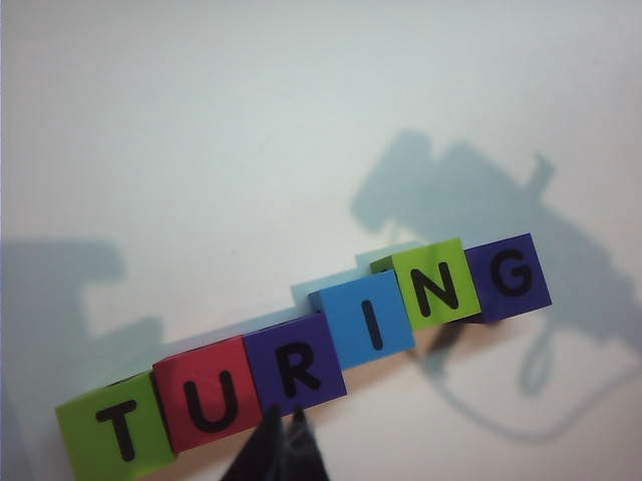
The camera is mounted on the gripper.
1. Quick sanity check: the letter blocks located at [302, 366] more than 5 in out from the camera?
yes
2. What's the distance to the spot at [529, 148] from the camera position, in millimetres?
377 mm
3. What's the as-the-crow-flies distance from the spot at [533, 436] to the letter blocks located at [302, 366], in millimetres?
195 mm
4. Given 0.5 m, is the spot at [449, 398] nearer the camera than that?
yes
